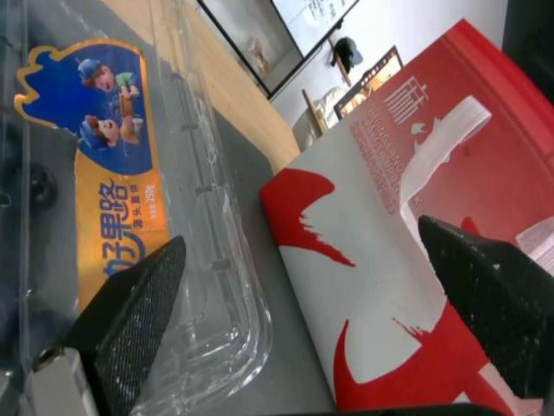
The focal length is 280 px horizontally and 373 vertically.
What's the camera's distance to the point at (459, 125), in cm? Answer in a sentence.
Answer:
I'd say 25 centimetres.
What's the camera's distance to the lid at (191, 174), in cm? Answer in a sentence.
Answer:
I'd say 27 centimetres.
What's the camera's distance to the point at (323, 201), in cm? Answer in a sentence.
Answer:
I'd say 34 centimetres.
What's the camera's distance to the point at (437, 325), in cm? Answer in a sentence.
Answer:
I'd say 27 centimetres.
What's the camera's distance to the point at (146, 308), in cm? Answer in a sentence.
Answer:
I'd say 9 centimetres.
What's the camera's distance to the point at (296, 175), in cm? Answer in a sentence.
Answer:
I'd say 37 centimetres.
